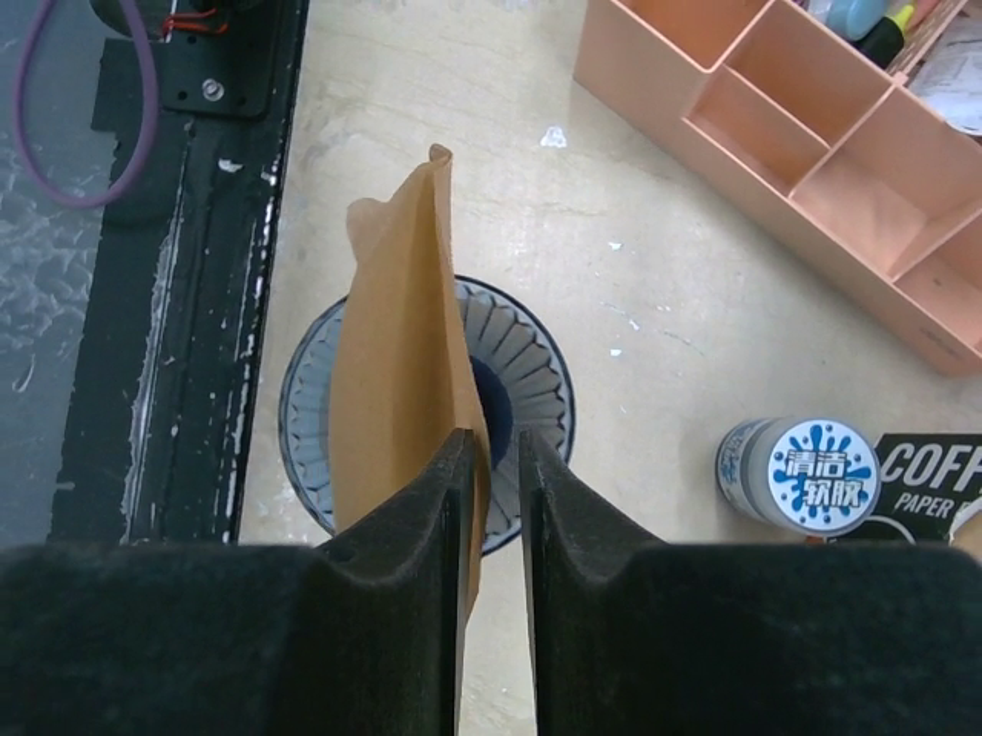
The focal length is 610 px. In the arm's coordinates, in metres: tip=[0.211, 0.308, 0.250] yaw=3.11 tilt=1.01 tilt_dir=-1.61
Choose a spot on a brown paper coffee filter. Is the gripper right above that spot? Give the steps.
Brown paper coffee filter: at (404, 390)
Where the gripper would land: (496, 443)
Gap right in the picture ≈ -0.023 m
Gap up in the picture ≈ 0.012 m
Picture right, in the arm's axes = (cos(yaw), sin(yaw)) = (cos(3.11), sin(3.11)) = (-1.000, 0.032)
Picture up, in the arm's axes = (-sin(yaw), cos(yaw)) = (-0.032, -1.000)
Move = gap right × picture right + gap up × picture up = -0.023 × (-1.000, 0.032) + 0.012 × (-0.032, -1.000) = (0.023, -0.013) m
New position = tip + move = (0.211, 0.308) + (0.023, -0.013) = (0.234, 0.295) m
Length of the move = √(0.023² + (-0.013)²) = 0.026 m
Lined up (within 0.02 m)? 0.026 ≥ 0.02, so no
